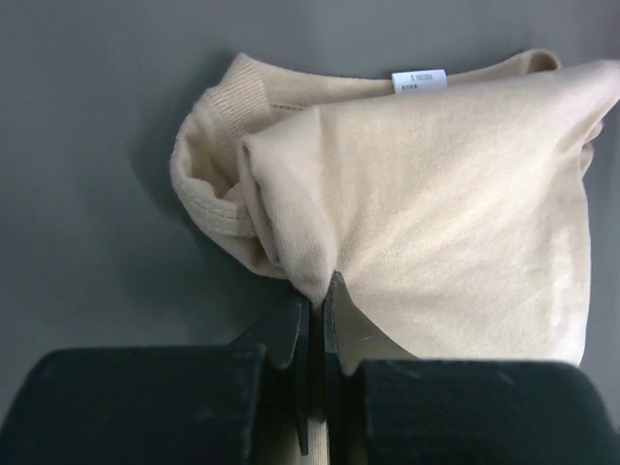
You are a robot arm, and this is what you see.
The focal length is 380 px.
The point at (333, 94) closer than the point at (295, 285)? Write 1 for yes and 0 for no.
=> 0
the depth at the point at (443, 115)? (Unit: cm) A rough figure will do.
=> 15 cm
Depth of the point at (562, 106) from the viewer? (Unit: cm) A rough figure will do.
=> 17 cm
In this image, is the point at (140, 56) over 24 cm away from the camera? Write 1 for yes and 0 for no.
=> 0
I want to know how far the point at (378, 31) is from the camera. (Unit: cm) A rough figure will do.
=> 15 cm
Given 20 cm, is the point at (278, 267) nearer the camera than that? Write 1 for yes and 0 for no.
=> 1
